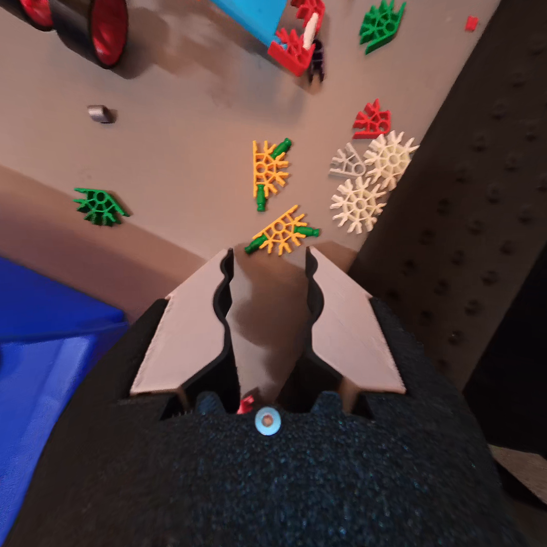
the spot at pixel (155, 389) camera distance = 61 millimeters
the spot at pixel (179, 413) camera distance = 62 millimeters
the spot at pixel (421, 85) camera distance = 159 millimeters
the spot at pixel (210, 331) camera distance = 78 millimeters
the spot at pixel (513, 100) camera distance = 139 millimeters
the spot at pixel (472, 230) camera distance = 141 millimeters
